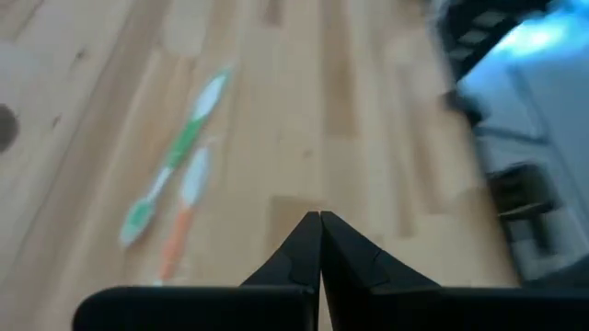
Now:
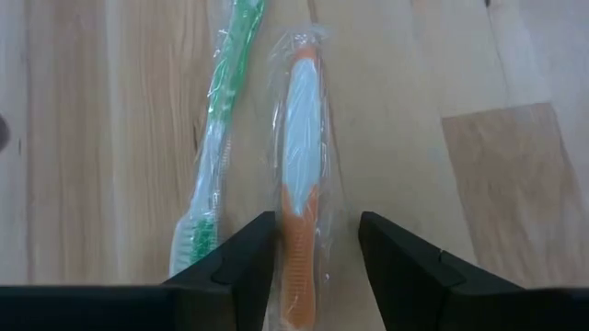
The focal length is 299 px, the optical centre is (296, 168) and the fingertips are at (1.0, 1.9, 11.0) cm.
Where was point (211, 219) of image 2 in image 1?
[152, 205]
